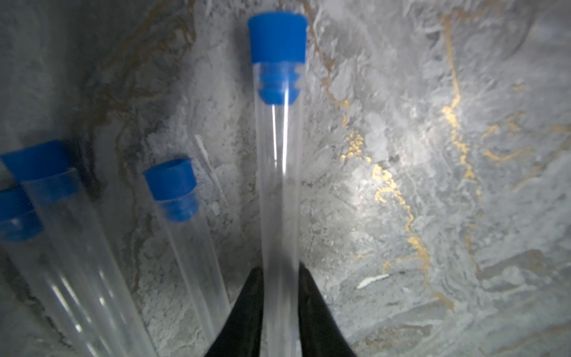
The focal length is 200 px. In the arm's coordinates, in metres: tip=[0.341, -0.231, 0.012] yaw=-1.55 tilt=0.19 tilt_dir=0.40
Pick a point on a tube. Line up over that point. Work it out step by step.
Tube: at (199, 264)
Where the gripper would land: (282, 281)
Gap right in the picture ~ -0.040 m
Gap up in the picture ~ 0.006 m
Picture right, in the arm's axes = (cos(yaw), sin(yaw)) = (cos(-1.55), sin(-1.55)) = (0.021, -1.000)
Picture up, in the arm's axes = (-sin(yaw), cos(yaw)) = (1.000, 0.021)
Move = gap right * picture right + gap up * picture up = -0.040 * (0.021, -1.000) + 0.006 * (1.000, 0.021) = (0.005, 0.040) m
Target = tip + move = (0.341, -0.231) + (0.005, 0.040) = (0.346, -0.191) m
Length of the move = sqrt(0.005**2 + 0.040**2) = 0.040 m
Lined up already (within 0.02 m)? 0.040 >= 0.02, so no
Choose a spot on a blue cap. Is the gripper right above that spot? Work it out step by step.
Blue cap: at (50, 189)
Where the gripper would land: (282, 281)
Gap right in the picture ~ -0.089 m
Gap up in the picture ~ 0.047 m
Picture right, in the arm's axes = (cos(yaw), sin(yaw)) = (cos(-1.55), sin(-1.55)) = (0.021, -1.000)
Picture up, in the arm's axes = (-sin(yaw), cos(yaw)) = (1.000, 0.021)
Move = gap right * picture right + gap up * picture up = -0.089 * (0.021, -1.000) + 0.047 * (1.000, 0.021) = (0.045, 0.090) m
Target = tip + move = (0.341, -0.231) + (0.045, 0.090) = (0.386, -0.141) m
Length of the move = sqrt(0.045**2 + 0.090**2) = 0.101 m
Lined up (within 0.02 m)? 0.101 >= 0.02, so no
